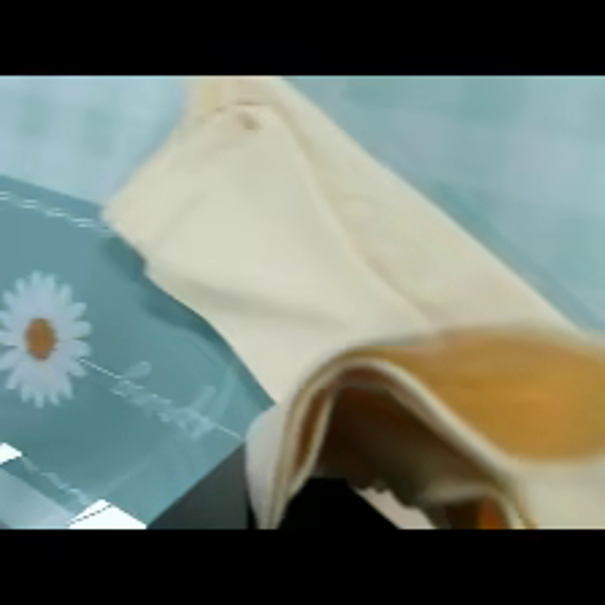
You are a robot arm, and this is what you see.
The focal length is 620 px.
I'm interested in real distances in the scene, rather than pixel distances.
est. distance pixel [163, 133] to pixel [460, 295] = 27.7 cm.
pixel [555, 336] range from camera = 36.6 cm.
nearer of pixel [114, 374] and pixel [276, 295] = Pixel [276, 295].
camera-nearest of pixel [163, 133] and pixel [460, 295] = Pixel [460, 295].
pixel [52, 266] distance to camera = 56.8 cm.
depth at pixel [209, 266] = 47.0 cm.
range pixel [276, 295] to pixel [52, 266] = 24.1 cm.
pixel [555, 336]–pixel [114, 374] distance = 34.5 cm.
